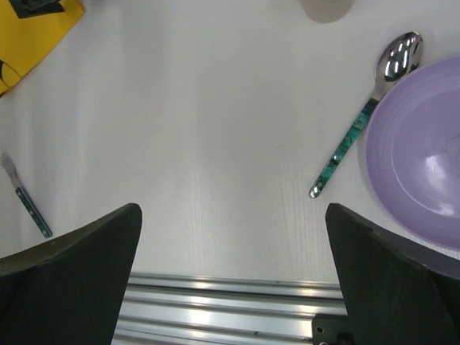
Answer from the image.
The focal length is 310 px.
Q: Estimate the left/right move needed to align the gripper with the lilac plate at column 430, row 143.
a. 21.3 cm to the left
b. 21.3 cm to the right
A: b
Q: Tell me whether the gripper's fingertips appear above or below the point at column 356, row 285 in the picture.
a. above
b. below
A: a
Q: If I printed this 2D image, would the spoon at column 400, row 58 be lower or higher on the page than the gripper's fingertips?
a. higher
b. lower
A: a
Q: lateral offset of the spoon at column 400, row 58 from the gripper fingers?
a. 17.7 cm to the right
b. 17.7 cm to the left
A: a
